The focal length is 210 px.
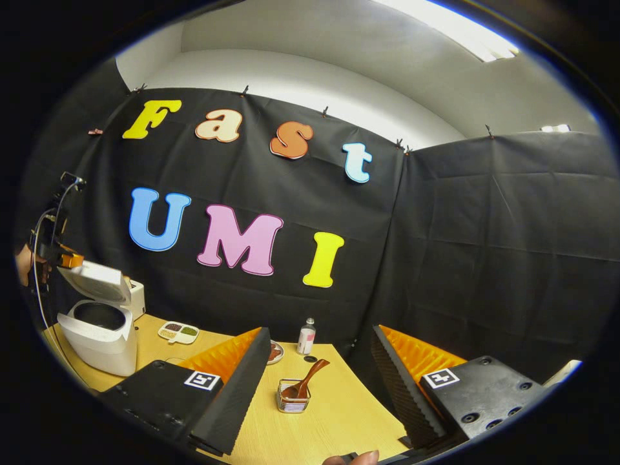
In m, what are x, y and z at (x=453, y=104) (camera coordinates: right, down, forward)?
(1.731, -1.834, 1.601)

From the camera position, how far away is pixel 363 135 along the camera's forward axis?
1287mm

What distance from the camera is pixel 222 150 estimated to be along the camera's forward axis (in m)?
0.894

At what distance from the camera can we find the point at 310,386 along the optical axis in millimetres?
486

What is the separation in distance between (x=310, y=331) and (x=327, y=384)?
0.256 meters

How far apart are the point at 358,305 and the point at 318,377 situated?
601 millimetres

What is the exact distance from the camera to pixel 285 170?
1.015 metres

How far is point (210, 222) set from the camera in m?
0.865

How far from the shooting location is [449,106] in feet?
5.445

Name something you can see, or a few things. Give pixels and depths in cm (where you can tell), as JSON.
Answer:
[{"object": "rice cooker", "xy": [98, 335]}, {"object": "small bottle", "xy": [308, 335], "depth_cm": 70.7}, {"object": "wooden table", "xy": [332, 420]}, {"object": "chopstick holder", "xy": [290, 403]}]

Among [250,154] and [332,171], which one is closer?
[250,154]

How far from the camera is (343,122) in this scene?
4.029ft

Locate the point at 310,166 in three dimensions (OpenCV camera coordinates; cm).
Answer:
(0.3, -40.3, 107.4)

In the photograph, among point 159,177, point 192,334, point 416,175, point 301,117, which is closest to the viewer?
point 192,334

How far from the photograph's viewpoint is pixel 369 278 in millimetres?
1134

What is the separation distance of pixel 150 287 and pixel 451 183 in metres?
1.789

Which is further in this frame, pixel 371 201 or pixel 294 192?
pixel 371 201

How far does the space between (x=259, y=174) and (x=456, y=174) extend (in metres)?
1.163
